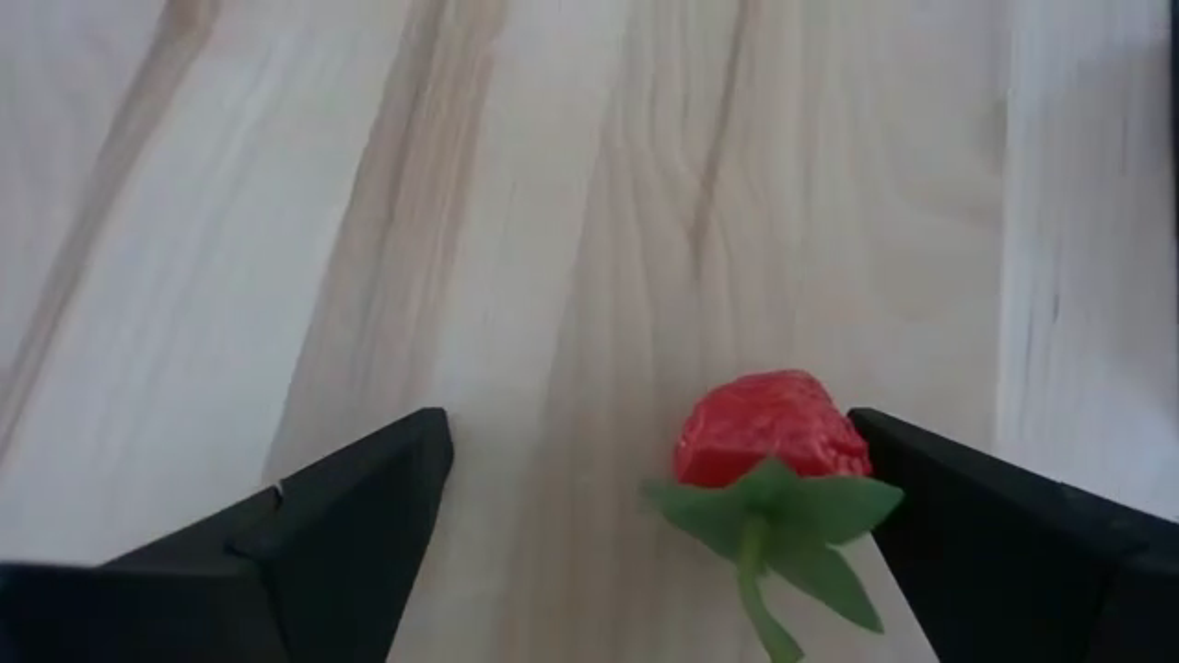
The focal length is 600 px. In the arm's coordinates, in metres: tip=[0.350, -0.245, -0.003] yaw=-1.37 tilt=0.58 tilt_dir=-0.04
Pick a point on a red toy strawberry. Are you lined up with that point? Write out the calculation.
Red toy strawberry: pixel (776, 498)
Going straight down, the gripper lands at: (642, 441)
Offset right in the image: about 0.012 m
Offset up in the image: about -0.010 m
Image right, in the arm's axes = (cos(yaw), sin(yaw)) = (cos(-1.37), sin(-1.37)) = (0.199, -0.980)
Image up, in the arm's axes = (-sin(yaw), cos(yaw)) = (0.980, 0.199)
Move = offset right * image right + offset up * image up = 0.012 * (0.199, -0.980) + (-0.010) * (0.980, 0.199) = (-0.007, -0.014) m
New position = tip + move = (0.350, -0.245) + (-0.007, -0.014) = (0.343, -0.259) m
Distance to move = sqrt((-0.007)^2 + (-0.014)^2) = 0.016 m
Lined up (within 0.02 m)? 0.016 < 0.02, so yes
